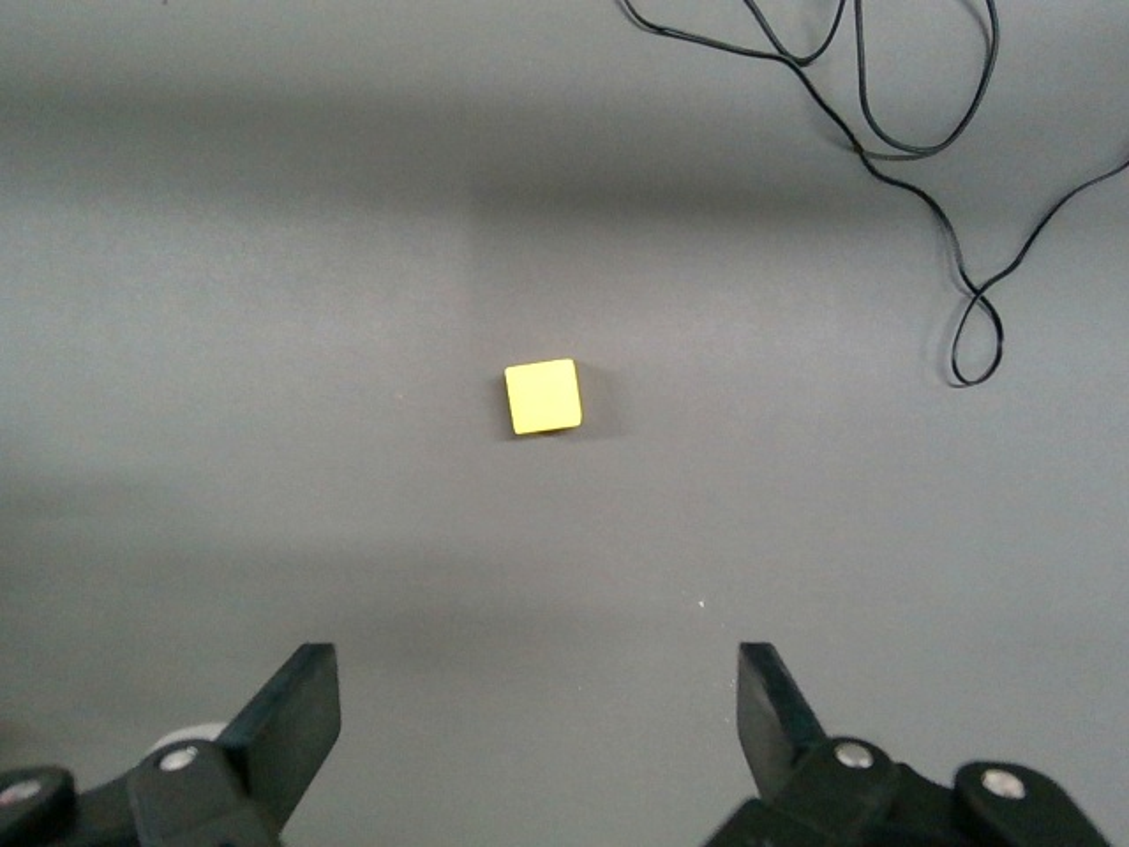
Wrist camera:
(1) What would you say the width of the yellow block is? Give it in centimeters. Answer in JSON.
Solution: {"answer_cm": 5.1}
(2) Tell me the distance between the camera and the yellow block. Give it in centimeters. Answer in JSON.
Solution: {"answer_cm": 50.9}
